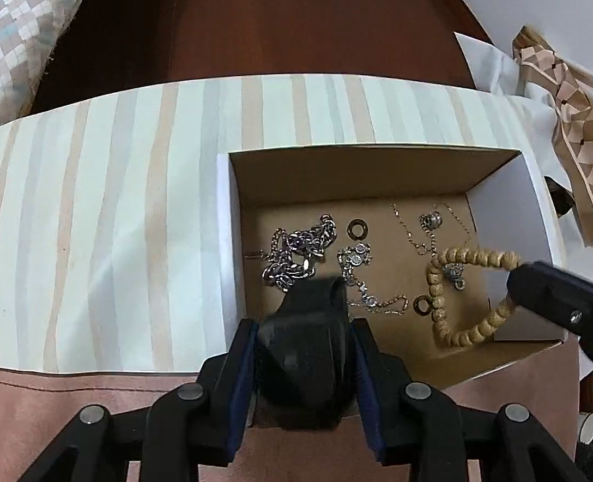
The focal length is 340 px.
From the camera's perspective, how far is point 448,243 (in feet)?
0.724

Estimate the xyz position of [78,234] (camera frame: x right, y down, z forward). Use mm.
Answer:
(-152, -5, 197)

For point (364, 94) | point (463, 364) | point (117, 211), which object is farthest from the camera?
point (364, 94)

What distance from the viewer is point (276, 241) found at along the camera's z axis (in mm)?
209

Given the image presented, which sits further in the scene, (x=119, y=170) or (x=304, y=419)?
(x=119, y=170)

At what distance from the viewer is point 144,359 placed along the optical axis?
0.601ft

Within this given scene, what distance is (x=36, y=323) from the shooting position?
178 mm

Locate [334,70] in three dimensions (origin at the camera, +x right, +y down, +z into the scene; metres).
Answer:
(0.101, -0.451, 0.801)

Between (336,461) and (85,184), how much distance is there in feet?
0.841

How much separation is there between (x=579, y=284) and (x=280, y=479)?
0.197m

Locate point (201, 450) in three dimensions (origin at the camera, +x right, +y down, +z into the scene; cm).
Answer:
(-2.2, 4.8, 6.4)

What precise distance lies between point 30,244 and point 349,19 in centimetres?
103.2

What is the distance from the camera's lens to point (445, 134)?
0.247 meters

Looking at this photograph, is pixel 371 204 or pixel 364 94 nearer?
pixel 371 204

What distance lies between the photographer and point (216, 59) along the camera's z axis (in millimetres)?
776

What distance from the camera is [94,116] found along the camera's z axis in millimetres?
221

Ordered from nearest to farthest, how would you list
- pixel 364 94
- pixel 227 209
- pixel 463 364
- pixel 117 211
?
pixel 227 209, pixel 463 364, pixel 117 211, pixel 364 94

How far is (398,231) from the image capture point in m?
0.219

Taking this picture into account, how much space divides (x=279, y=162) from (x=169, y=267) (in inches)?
3.85

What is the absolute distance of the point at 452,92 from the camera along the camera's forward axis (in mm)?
261

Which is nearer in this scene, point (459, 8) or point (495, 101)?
point (495, 101)

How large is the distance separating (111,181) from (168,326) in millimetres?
110

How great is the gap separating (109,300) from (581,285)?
0.250 metres
